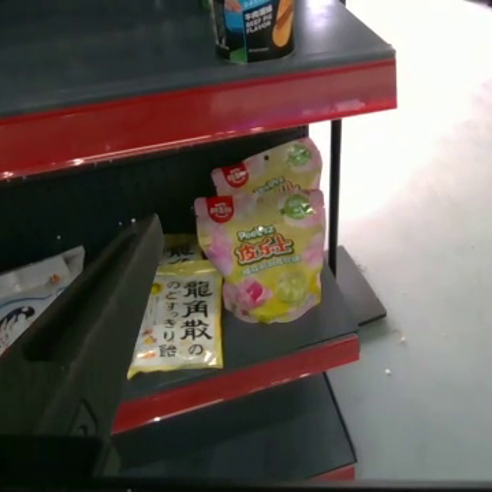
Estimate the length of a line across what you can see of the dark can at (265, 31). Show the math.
True span ≈ 6.1 cm
Edge pixels: (215, 31), (293, 31)
Span in pixels = 293 − 215 = 78 px
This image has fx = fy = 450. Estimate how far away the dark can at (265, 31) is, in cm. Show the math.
Depth = focal length × true span ÷ span in pixels = 450 × 6.1 ÷ 78 = 35.2 cm
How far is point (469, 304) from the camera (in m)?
1.399
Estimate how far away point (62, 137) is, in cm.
32.5
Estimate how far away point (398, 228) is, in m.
1.618
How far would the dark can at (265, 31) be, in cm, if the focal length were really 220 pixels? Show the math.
Depth = focal length × true span ÷ span in pixels = 220 × 6.1 ÷ 78 = 17.2 cm
